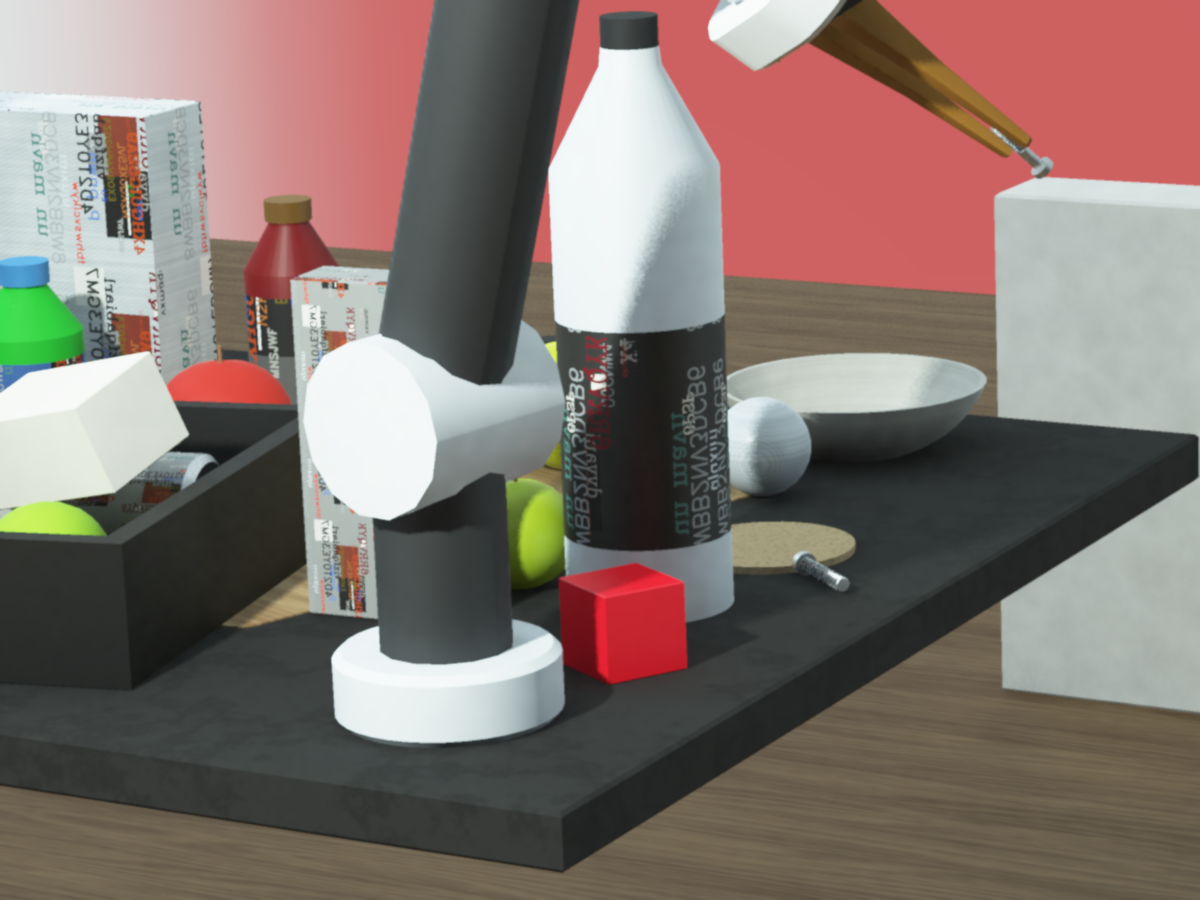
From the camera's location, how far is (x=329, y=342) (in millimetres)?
2126

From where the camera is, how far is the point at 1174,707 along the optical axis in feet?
15.65

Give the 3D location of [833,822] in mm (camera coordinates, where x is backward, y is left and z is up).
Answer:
(-4438, -252, -402)

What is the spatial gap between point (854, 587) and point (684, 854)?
2204 mm

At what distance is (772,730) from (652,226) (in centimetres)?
26.4

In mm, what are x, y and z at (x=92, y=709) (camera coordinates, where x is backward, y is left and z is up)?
(-2021, 249, -128)

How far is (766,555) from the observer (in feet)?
7.33

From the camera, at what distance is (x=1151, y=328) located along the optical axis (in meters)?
4.68

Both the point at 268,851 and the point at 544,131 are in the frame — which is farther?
the point at 268,851

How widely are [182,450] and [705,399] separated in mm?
364

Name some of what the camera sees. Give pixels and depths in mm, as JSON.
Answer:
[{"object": "bolt", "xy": [1029, 156], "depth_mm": 1703}, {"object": "bottle", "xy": [642, 327], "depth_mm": 2088}]

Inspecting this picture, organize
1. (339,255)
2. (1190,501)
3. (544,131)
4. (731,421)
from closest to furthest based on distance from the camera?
(544,131) < (731,421) < (1190,501) < (339,255)

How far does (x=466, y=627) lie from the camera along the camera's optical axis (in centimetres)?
194.7

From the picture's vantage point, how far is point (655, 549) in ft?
6.94

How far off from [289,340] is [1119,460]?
523 mm

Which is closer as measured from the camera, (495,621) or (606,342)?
(495,621)

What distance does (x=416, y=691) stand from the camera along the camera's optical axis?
6.331 feet

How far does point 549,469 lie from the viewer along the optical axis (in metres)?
2.46
